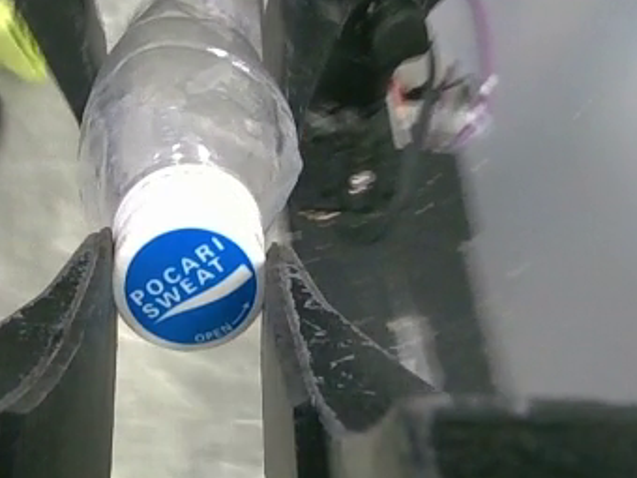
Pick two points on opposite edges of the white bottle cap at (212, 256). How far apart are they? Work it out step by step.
Actual size ≈ 2.7 cm
Endpoints: (117, 259), (265, 255)
Size in pixels = √((265 - 117)² + (259 - 255)²) = 148 px
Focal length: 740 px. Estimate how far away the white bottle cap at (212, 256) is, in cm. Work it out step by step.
Distance from the camera = focal length × actual size / size in pixels = 740 × 2.7 / 148 = 13.5 cm
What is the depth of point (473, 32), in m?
0.568
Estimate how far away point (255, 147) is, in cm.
17.6
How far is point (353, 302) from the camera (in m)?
0.430
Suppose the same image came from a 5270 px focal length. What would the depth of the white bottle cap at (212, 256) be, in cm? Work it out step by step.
Distance from the camera = focal length × actual size / size in pixels = 5270 × 2.7 / 148 = 96.1 cm
